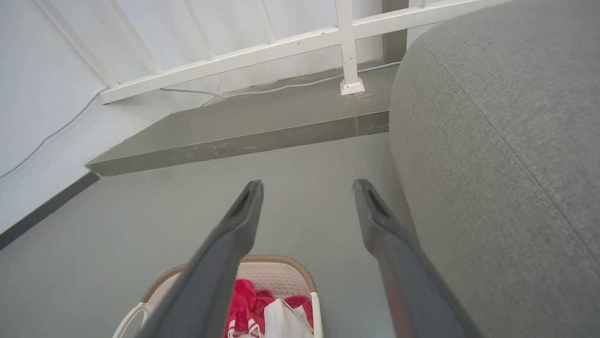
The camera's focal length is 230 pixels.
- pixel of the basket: (281, 272)
